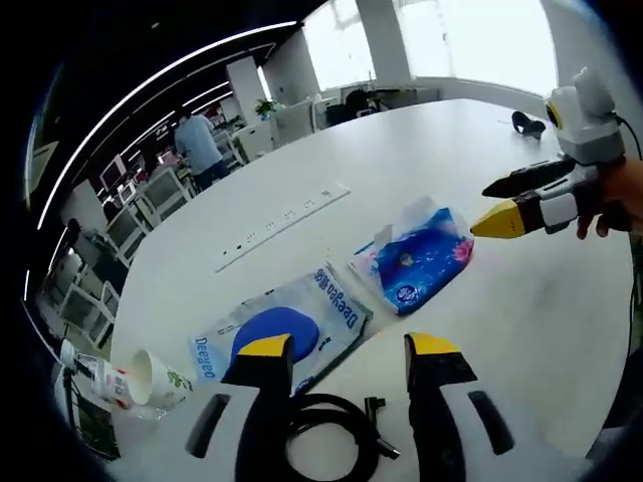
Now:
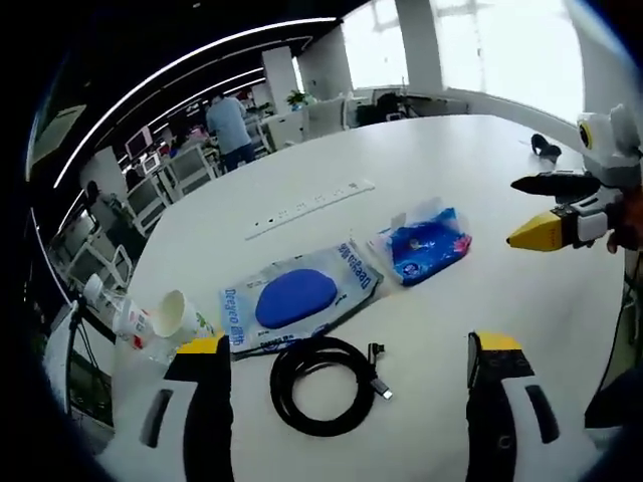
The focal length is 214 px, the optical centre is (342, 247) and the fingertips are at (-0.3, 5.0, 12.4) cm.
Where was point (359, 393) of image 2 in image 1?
[360, 454]
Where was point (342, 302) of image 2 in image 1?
[326, 347]
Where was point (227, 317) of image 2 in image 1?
[202, 372]
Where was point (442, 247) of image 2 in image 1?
[440, 258]
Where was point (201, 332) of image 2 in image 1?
[178, 393]
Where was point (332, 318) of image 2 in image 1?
[316, 370]
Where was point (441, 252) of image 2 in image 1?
[440, 265]
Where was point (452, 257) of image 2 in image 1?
[453, 269]
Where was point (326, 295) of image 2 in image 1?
[306, 339]
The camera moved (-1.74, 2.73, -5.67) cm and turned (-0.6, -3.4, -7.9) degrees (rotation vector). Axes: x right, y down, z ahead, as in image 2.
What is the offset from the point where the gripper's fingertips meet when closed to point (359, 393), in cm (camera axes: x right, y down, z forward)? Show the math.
Same point in image 1: (360, 454)
Lens distortion: too large to triangulate
Estimated depth ≈ 16.7 cm
Right of the camera ≈ 1.6 cm
Down from the camera ≈ 13.7 cm
From the fingertips = (right, down, depth) - fingertips = (1.6, 13.7, 16.7) - (-0.3, 5.0, 12.4) = (1.9, 8.7, 4.3) cm
Would the fingertips close on that exact spot? no
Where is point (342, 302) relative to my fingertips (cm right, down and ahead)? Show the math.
Same point in image 1: (326, 347)
Lens distortion: too large to triangulate
Estimated depth ≈ 24.8 cm
Right of the camera = (x - centre x) * depth / focal length = (342 - 342) * 24.8 / 214 = 0.0 cm
Down from the camera = (y - centre y) * depth / focal length = (302 - 247) * 24.8 / 214 = 6.4 cm
From the fingertips = (right, down, depth) - fingertips = (0.0, 6.4, 24.8) - (-0.3, 5.0, 12.4) = (0.3, 1.4, 12.4) cm
Would the fingertips close on that exact spot? no
